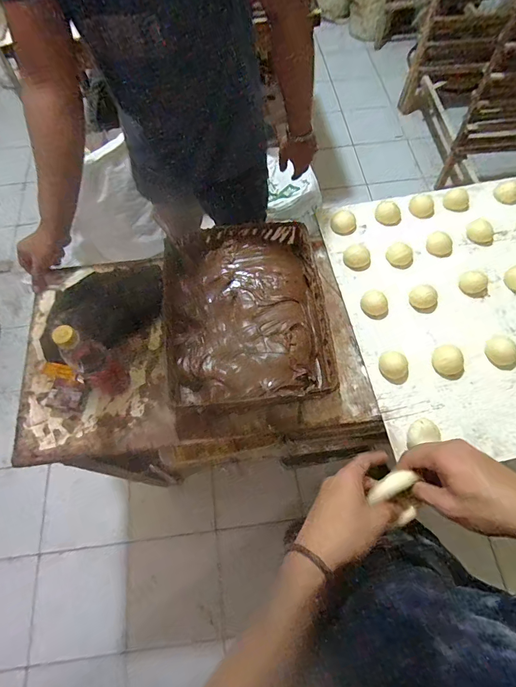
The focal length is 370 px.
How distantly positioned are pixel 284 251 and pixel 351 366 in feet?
0.888

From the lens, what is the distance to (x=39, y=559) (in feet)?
4.377

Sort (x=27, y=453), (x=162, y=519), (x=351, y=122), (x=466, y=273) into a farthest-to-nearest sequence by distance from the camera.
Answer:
(x=351, y=122) → (x=162, y=519) → (x=466, y=273) → (x=27, y=453)

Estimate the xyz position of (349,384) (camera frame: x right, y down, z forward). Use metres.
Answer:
(0.165, 0.073, 0.675)

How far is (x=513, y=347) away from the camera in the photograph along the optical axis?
67.3 centimetres

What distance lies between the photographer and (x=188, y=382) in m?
0.679

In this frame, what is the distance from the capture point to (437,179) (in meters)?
2.038

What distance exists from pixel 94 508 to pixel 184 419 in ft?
3.440

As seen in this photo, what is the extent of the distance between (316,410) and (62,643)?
1337 mm

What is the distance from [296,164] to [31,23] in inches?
23.33

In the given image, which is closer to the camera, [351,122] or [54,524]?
[54,524]

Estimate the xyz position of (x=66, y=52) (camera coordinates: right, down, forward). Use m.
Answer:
(-0.350, -0.531, 0.684)

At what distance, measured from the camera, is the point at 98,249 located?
182.4cm

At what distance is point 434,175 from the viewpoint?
2034 millimetres

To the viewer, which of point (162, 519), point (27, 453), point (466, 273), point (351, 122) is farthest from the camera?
point (351, 122)

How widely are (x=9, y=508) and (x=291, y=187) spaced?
5.514 ft

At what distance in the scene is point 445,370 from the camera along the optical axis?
0.649 m

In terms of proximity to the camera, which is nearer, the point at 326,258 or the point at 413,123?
the point at 326,258

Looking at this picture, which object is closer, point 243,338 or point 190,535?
point 243,338

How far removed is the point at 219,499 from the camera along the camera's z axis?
4.463 feet

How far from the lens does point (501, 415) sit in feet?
2.109

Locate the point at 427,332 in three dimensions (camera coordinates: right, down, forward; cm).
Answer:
(32.2, -2.0, 70.9)

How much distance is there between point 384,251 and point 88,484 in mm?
1344
